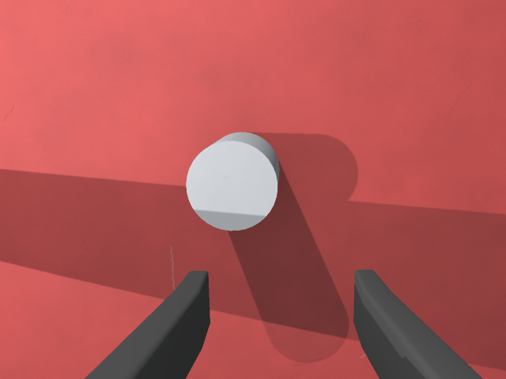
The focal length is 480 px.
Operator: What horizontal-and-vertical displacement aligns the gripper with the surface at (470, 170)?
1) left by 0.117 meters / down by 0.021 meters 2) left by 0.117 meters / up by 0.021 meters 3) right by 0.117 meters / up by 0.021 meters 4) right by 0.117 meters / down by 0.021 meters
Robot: 3
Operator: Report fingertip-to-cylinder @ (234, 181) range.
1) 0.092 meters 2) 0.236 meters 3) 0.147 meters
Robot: 1
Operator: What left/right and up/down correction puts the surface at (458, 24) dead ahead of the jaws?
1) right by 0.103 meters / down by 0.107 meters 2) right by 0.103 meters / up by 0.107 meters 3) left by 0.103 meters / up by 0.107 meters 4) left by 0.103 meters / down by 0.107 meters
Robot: 2
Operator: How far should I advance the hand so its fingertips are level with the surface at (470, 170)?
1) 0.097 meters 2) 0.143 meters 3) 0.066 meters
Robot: 2
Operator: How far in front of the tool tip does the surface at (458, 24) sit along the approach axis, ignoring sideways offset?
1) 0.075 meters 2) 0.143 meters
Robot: 2
